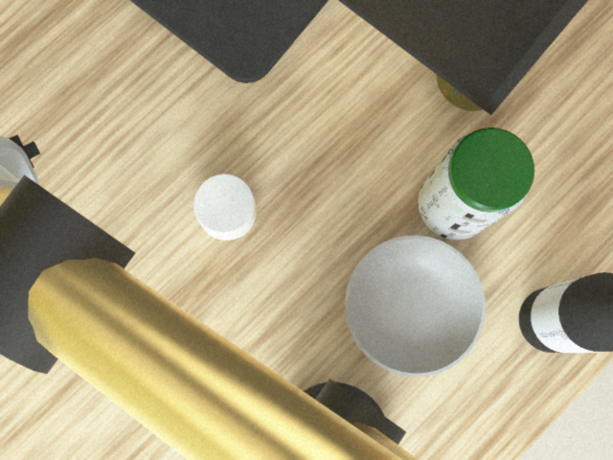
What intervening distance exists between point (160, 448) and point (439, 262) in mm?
301

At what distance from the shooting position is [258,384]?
0.376 m

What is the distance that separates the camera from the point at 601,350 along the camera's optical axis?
24.95 inches

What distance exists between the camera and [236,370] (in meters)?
0.381

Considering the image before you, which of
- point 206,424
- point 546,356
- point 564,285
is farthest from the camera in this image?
point 546,356

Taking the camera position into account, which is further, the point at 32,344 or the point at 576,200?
the point at 576,200

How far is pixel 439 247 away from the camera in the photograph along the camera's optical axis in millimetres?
758

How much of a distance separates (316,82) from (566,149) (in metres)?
0.246

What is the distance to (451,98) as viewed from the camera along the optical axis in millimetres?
786

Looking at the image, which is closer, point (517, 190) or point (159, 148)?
point (517, 190)

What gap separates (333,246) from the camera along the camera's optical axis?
78.1 cm

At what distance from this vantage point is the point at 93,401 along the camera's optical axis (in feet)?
2.475

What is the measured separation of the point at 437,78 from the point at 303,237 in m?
0.198

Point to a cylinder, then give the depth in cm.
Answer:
(225,206), 74.2 cm

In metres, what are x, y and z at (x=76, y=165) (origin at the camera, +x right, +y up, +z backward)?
(-0.215, 0.060, -0.786)

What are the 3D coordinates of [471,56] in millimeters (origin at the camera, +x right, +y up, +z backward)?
(120, 127, -614)

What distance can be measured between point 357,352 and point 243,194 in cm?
17.7

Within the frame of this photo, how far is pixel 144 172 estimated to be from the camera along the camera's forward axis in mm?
787
